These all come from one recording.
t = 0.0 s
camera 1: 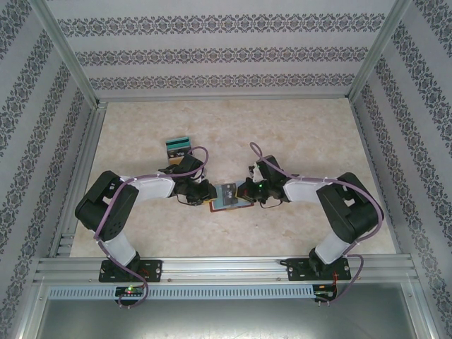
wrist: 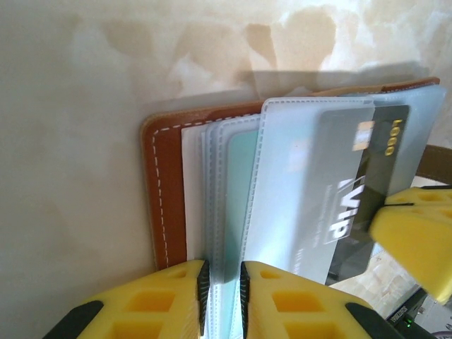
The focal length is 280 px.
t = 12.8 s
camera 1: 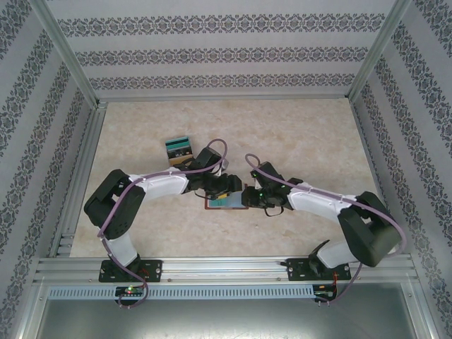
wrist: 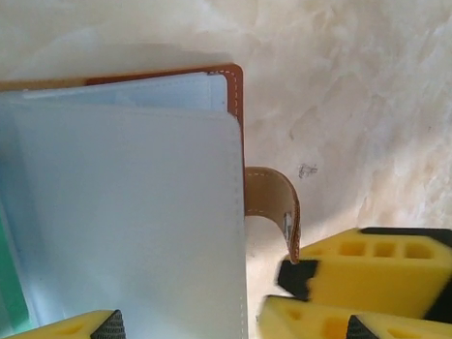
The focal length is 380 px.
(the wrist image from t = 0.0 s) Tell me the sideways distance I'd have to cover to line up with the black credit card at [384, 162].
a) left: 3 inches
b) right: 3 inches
b) right: 3 inches
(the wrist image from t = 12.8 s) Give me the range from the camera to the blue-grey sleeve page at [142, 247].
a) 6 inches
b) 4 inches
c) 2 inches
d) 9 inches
b) 4 inches
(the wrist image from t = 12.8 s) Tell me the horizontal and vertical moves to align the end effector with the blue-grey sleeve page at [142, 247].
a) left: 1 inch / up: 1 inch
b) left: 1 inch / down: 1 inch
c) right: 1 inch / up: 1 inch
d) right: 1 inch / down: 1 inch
a) left: 1 inch / up: 1 inch
